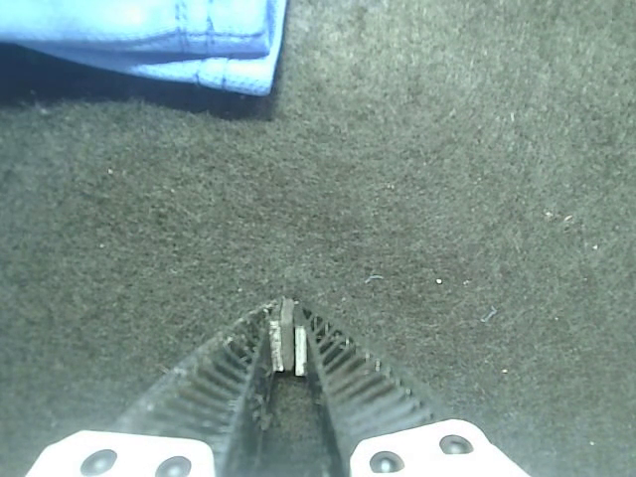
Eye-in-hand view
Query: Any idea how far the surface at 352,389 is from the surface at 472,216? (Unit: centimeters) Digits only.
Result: 5.6
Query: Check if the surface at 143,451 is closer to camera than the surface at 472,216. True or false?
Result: true
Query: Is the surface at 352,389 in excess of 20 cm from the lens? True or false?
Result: false
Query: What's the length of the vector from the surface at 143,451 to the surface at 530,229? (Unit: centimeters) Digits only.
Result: 10.8
